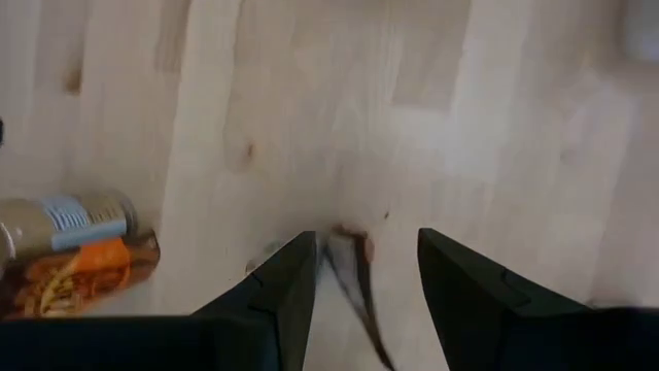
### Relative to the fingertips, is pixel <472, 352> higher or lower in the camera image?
Pixel <472, 352> is lower in the camera image.

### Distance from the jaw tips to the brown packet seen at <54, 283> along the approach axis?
Around 0.090 meters forward.

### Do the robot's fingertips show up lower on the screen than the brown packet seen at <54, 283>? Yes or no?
No.

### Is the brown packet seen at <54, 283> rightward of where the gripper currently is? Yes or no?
no

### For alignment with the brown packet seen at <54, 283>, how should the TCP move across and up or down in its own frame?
It's 0.199 meters left and 0.085 meters down in the gripper's frame.

